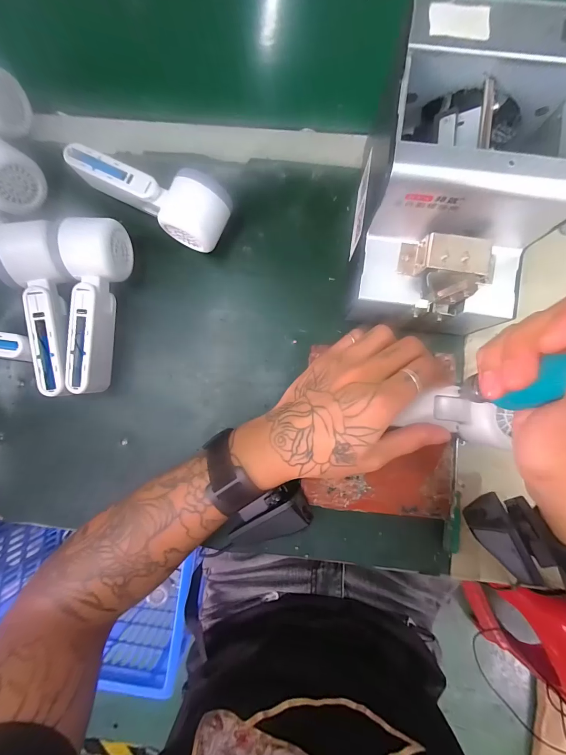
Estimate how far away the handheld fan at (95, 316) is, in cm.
31.1
